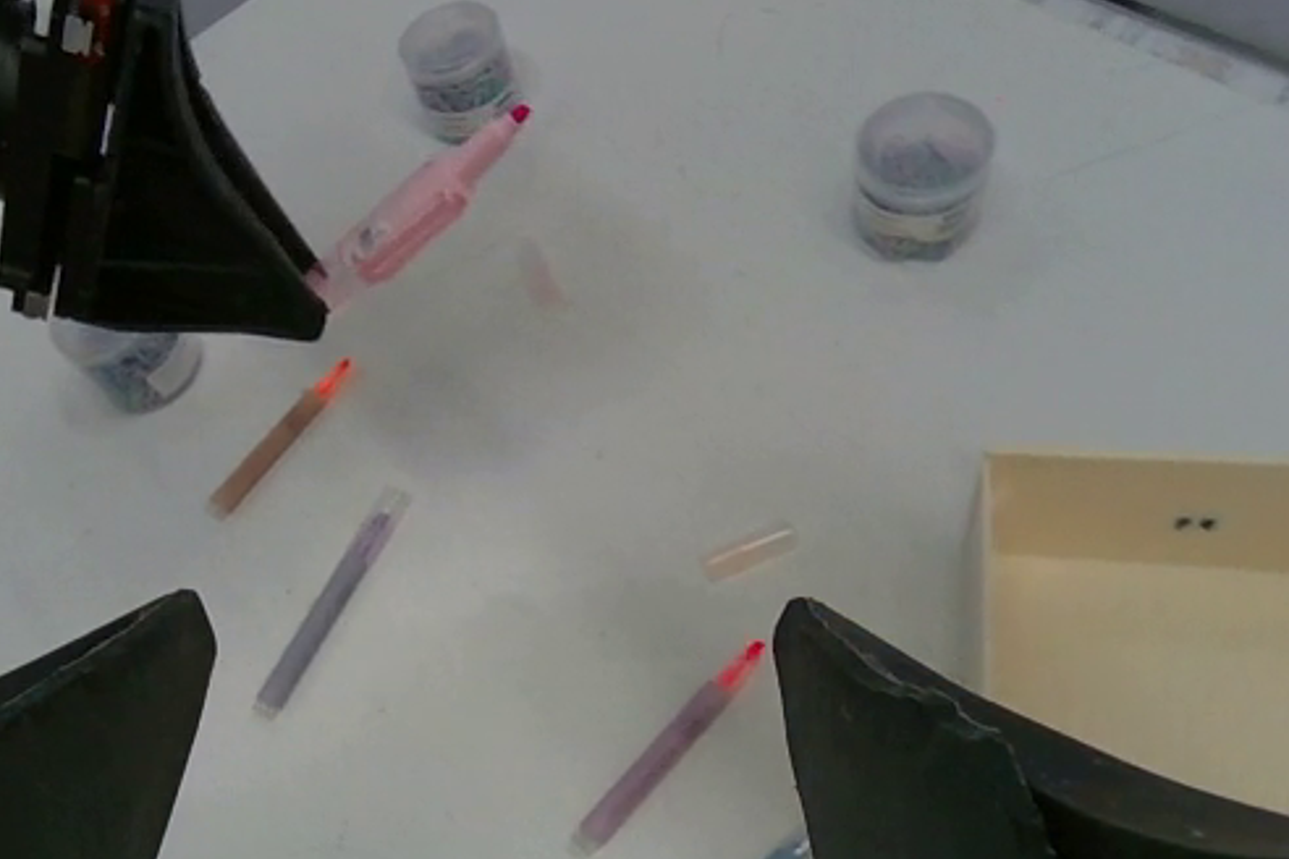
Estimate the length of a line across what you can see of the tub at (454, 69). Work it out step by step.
Actual span ≈ 5.7 cm
Opposite edges: (411, 89), (506, 51)
Span in pixels = √((506 − 411)² + (89 − 51)²) = 102 px
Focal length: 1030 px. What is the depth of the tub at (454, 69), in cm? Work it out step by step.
Distance = focal length × actual span ÷ span in pixels = 1030 × 5.7 ÷ 102 = 57.6 cm
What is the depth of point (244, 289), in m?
0.33
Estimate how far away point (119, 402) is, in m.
0.56
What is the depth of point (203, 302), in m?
0.33
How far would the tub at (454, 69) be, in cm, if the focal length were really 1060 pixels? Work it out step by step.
Distance = focal length × actual span ÷ span in pixels = 1060 × 5.7 ÷ 102 = 59.2 cm
